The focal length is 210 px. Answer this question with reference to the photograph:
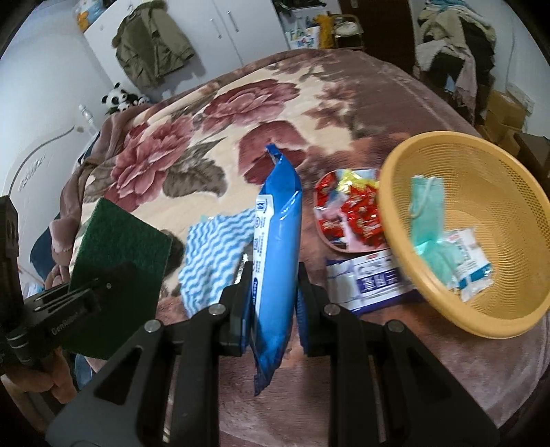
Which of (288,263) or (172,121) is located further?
(172,121)

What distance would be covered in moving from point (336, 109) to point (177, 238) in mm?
497

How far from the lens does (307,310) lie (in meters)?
0.079

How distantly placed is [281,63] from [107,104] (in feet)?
4.801

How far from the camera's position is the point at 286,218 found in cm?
9.3

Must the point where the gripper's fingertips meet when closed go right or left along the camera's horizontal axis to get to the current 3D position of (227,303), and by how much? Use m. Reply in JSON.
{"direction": "left", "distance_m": 0.020}

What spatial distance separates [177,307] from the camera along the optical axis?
32.6 centimetres

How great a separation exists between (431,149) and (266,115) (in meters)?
0.487

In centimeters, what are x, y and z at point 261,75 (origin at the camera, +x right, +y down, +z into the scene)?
(-4.9, -68.9, 84.4)

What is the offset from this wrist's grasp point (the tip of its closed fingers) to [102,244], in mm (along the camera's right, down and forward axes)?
(-152, -13, 14)

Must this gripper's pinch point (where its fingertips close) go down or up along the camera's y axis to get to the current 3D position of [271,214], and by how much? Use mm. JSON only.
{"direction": "up", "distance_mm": 38}

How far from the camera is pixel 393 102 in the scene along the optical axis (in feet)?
1.402

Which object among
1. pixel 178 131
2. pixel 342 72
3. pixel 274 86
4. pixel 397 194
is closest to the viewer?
pixel 397 194

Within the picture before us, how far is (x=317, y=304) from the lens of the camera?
0.083 metres

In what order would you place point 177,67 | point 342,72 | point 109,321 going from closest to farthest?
point 109,321, point 342,72, point 177,67

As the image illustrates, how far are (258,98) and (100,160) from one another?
0.938m

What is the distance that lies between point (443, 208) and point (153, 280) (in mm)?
327

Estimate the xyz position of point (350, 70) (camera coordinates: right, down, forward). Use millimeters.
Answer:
(301, -571, 623)

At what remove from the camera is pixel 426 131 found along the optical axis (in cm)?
33.6

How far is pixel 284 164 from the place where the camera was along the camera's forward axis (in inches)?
3.85

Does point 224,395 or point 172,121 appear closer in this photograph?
point 224,395

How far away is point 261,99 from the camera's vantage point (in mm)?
671

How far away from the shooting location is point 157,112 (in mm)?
881

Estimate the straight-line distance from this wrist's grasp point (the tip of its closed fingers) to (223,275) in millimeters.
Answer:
163

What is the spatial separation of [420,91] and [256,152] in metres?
0.539

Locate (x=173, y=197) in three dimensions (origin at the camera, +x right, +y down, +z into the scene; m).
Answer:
(-0.266, -0.058, 0.529)

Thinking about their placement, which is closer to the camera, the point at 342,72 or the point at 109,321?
the point at 109,321
